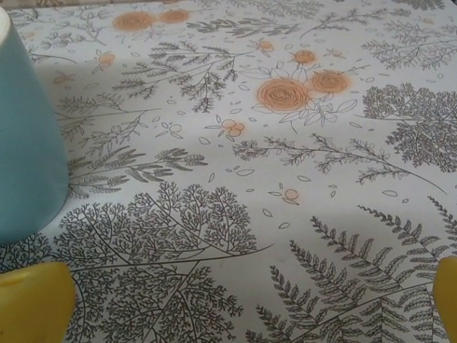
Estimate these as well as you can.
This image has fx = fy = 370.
Input: Estimate the sideways and vertical offset of the mug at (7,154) from the gripper's line of sight.
Output: It needs 10.4 cm to the left and 0.1 cm up.
Input: What advance is still needed to bring the fingertips level with the mug?
Output: 6.8 cm in the pointing direction.
